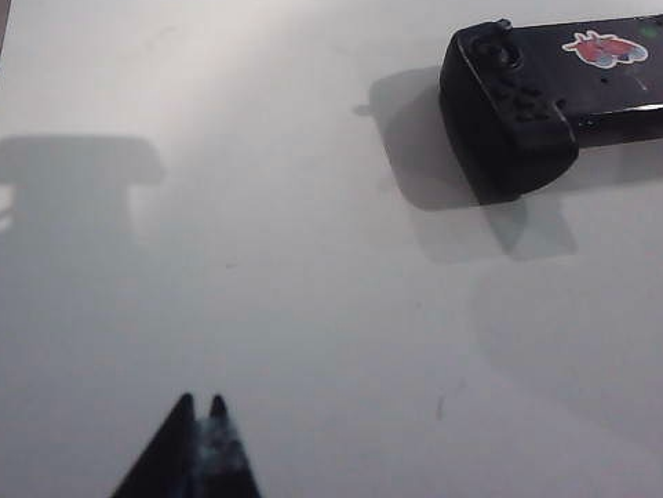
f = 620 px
**how much do we shift the wrist sideways to center the fingers on the reddish sticker
A) left 22.0cm
B) right 22.0cm**
B)

**tcp to the reddish sticker along the approach axis, how far
A) 17.4cm
B) 55.2cm
C) 31.0cm**
C)

